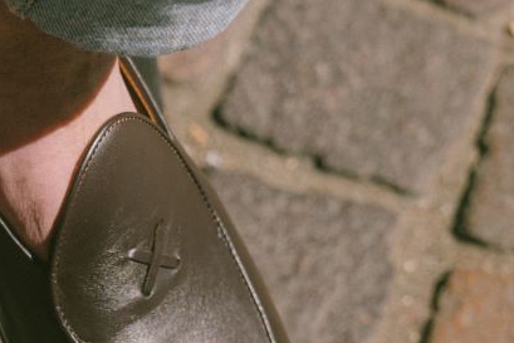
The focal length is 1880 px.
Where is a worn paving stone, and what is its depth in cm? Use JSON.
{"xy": [357, 82], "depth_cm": 95.9}
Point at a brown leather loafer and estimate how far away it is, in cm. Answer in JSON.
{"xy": [127, 304], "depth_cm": 69.6}
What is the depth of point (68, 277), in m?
0.693
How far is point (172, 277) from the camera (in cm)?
70.8
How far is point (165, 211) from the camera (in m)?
0.713
